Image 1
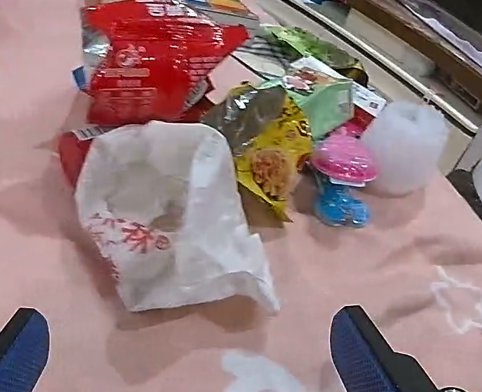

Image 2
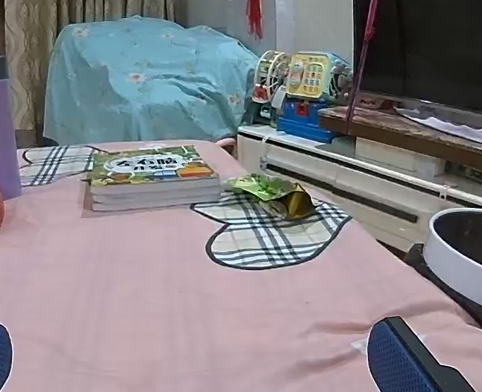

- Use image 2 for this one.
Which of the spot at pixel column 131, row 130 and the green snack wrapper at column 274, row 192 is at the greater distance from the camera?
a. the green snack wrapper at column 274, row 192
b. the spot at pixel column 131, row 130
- b
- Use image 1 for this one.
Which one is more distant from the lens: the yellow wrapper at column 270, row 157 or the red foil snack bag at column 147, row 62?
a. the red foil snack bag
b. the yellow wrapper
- b
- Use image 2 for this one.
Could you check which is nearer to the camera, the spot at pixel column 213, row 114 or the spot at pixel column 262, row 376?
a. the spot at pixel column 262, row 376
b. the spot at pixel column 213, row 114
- a
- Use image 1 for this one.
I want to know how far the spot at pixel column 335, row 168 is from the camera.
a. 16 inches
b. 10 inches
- b
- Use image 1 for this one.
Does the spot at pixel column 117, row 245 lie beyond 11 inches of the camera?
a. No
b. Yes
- a
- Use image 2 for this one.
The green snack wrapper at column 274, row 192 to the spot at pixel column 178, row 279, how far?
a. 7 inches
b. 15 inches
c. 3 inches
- a
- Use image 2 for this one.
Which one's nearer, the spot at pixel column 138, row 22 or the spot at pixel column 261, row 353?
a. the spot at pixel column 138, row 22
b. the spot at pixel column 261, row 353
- b
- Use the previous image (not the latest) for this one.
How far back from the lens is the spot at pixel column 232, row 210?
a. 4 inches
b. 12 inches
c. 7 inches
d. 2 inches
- c
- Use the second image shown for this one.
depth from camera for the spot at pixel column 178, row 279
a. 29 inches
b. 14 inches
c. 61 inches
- b
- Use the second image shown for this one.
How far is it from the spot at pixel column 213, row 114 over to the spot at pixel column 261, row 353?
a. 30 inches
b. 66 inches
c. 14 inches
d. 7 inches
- b
